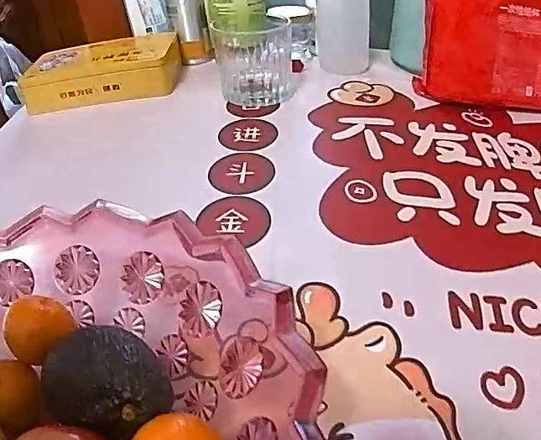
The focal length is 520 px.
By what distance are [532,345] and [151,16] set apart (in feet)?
1.936

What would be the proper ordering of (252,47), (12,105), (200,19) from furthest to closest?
(12,105) > (200,19) > (252,47)

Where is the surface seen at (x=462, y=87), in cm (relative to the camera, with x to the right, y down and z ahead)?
(20.9, -15.6, 52.7)

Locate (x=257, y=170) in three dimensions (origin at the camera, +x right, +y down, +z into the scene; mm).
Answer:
(-10, -42, 436)

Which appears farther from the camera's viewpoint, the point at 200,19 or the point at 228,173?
the point at 200,19

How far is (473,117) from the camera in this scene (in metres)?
0.527

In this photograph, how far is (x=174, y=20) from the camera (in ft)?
2.026

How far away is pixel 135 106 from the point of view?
1.829 ft

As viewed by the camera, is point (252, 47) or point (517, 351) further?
point (252, 47)

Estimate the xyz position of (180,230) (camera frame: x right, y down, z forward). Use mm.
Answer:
(-47, 5, 267)

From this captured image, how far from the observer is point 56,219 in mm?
287

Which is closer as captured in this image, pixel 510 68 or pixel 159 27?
pixel 510 68

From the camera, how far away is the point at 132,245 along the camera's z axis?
0.281 m

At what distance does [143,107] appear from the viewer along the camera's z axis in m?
0.556

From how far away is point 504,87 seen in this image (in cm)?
52.3

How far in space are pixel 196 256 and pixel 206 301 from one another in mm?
24

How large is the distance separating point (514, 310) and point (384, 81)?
355 millimetres

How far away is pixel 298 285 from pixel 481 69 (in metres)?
0.354

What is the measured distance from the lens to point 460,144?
476mm

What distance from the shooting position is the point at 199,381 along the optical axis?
0.789 ft

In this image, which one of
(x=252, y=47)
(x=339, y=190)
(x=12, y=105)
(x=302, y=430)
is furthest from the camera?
(x=12, y=105)

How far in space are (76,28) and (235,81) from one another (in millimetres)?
1810

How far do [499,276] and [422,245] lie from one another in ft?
0.196
